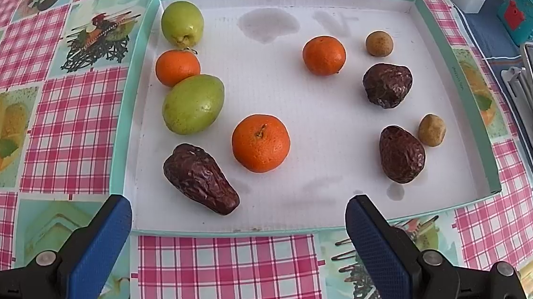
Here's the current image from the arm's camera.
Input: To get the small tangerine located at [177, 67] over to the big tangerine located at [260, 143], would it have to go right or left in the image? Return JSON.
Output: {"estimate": "right"}
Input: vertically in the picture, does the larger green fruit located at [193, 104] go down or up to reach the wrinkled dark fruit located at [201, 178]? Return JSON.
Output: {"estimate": "down"}
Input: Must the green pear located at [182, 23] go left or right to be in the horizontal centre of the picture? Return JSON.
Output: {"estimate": "right"}
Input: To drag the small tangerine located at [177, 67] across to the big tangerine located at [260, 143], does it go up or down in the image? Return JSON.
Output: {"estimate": "down"}
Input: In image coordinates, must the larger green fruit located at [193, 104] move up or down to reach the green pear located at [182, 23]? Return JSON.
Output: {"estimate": "up"}
